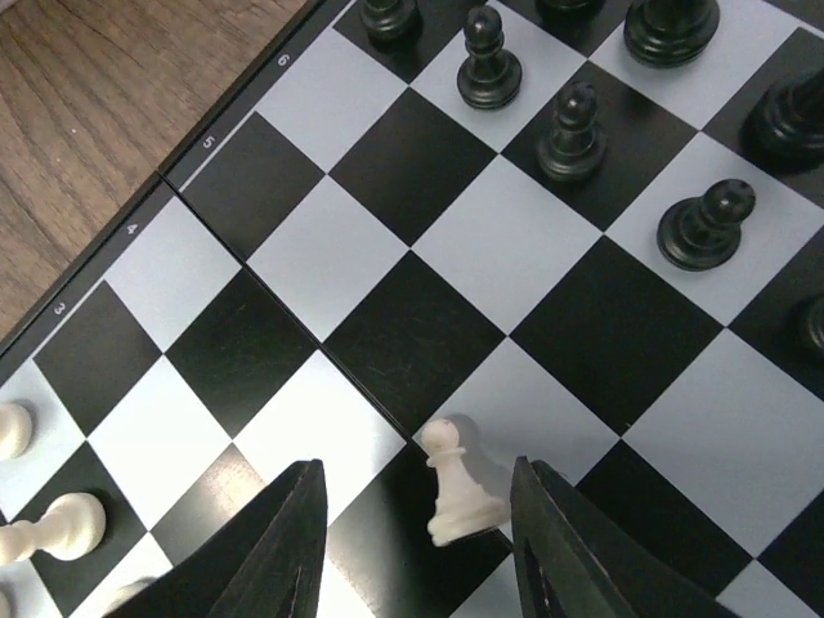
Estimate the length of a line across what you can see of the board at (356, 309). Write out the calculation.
True size: about 19.6 cm
Edges: (34, 309), (796, 309)
Apparent size = 796 - 34 = 762 px
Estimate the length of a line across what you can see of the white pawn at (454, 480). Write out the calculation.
True size: about 2.3 cm
Edges: (434, 421), (473, 533)
Apparent size = sqrt((473 - 434)^2 + (533 - 421)^2) = 119 px
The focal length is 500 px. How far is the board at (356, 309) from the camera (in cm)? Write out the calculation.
Depth = focal length * true size / apparent size = 500 * 19.6 / 762 = 12.9 cm
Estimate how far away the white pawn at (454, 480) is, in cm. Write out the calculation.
Depth = focal length * true size / apparent size = 500 * 2.3 / 119 = 9.7 cm
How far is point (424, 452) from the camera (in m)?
0.113
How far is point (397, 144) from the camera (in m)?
0.129
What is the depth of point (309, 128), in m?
0.136
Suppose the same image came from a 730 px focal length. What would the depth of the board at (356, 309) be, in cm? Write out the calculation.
Depth = focal length * true size / apparent size = 730 * 19.6 / 762 = 18.8 cm
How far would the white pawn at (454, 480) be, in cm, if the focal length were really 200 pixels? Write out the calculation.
Depth = focal length * true size / apparent size = 200 * 2.3 / 119 = 3.9 cm
